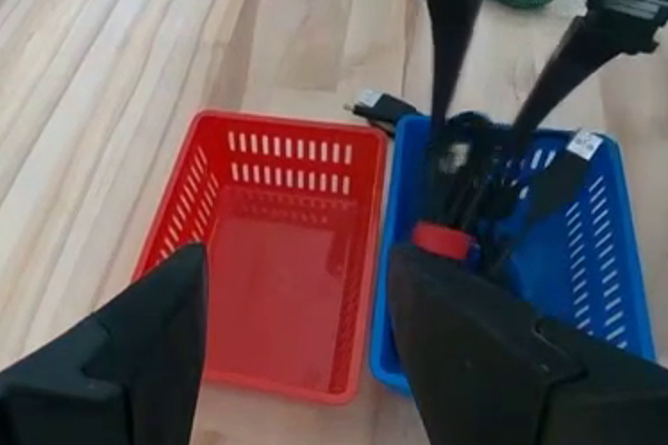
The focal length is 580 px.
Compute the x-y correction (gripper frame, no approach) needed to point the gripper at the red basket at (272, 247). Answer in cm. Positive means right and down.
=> 0.3, 10.7
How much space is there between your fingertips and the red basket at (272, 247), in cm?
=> 24.1
